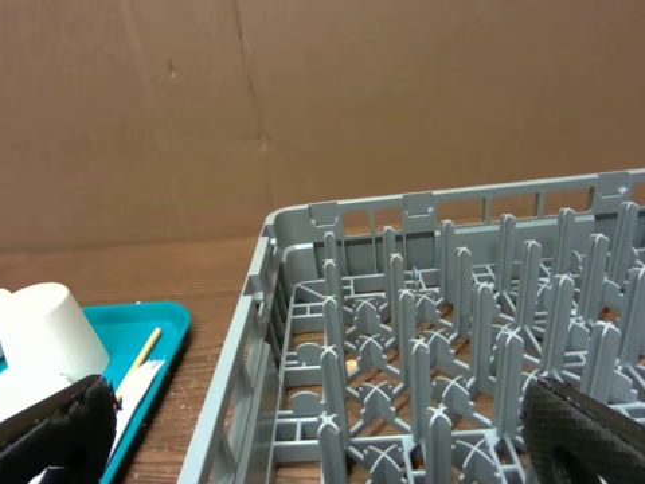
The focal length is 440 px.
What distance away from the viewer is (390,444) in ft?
0.905

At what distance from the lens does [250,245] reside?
62.3cm

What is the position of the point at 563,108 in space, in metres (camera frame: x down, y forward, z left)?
(-0.167, 0.541, -0.301)

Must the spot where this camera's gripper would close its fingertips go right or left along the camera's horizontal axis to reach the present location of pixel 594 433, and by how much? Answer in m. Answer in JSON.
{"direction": "right", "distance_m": 0.046}

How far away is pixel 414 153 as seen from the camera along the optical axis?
58.1cm

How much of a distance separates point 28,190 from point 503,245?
26.23 inches

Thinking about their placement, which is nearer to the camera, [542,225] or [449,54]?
[542,225]

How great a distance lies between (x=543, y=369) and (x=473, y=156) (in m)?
0.343

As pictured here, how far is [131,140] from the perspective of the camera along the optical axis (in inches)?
23.74

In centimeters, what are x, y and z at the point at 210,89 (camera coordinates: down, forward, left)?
(-19.8, 56.4, 14.6)

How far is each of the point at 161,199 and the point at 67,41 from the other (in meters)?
0.233

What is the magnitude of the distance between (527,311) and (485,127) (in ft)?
0.981

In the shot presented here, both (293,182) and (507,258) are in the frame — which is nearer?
(507,258)

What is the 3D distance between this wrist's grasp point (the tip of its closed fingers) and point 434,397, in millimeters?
261

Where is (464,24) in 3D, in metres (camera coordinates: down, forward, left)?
(-0.255, 0.509, -0.166)

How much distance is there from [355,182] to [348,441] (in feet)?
1.273

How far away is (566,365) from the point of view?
313 millimetres

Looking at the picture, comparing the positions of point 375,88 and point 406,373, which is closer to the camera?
point 406,373

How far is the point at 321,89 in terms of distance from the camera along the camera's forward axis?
1.815ft

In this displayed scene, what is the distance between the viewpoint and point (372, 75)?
54.1 cm

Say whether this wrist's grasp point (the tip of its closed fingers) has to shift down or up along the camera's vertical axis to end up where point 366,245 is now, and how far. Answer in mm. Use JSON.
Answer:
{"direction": "up", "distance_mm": 31}

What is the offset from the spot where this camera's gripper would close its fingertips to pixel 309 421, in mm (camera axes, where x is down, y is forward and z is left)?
(91, 211, 8)

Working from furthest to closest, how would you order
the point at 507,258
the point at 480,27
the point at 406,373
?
the point at 480,27 → the point at 507,258 → the point at 406,373

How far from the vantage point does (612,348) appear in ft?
0.823

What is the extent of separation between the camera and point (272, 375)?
1.048 ft

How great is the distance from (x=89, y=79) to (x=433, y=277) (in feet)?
1.662

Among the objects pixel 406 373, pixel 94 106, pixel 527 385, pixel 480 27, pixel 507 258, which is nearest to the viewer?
pixel 527 385
